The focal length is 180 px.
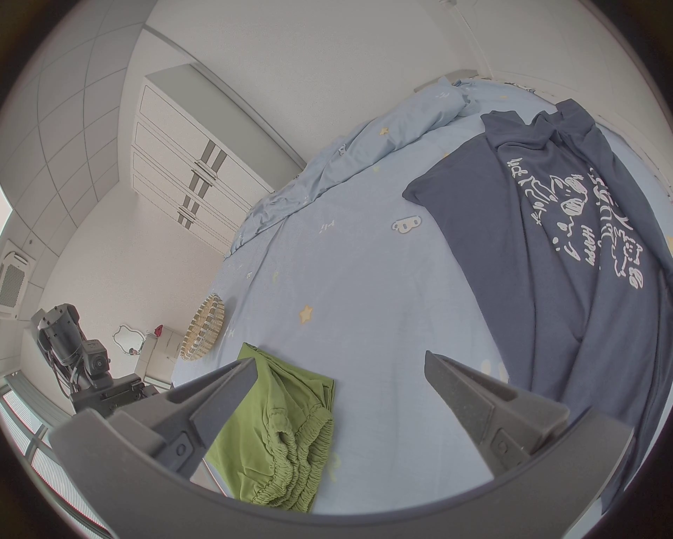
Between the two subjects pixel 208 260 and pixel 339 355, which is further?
pixel 208 260

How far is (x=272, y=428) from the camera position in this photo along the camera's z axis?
148 mm

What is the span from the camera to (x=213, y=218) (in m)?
1.73

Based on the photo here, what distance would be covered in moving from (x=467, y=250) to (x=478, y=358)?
4.97 inches

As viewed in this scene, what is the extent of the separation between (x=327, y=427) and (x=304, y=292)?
0.818ft

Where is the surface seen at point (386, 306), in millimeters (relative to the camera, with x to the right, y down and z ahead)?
(67, 48, 236)

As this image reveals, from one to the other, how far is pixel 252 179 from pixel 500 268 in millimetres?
1560

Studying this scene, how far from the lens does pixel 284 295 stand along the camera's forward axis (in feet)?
1.37

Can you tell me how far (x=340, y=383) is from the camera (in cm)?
21.2

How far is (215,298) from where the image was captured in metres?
0.58

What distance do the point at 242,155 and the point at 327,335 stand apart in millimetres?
1457

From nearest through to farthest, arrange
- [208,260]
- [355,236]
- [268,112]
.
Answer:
[355,236], [268,112], [208,260]

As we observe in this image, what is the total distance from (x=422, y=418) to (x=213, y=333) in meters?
0.62

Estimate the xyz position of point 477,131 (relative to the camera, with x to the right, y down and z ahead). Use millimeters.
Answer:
(329, -320, 287)

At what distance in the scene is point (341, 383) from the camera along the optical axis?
21.1 cm

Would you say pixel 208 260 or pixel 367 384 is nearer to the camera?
pixel 367 384

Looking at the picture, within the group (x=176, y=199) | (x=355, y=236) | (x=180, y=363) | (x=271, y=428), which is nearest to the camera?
(x=271, y=428)

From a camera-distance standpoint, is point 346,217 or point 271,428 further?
point 346,217

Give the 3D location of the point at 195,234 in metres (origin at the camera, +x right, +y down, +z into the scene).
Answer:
(-1.875, -0.472, 2.051)

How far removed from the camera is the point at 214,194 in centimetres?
143.2

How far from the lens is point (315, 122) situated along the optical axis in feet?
4.11

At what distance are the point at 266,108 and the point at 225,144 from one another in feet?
1.74

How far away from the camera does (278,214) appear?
2.650ft
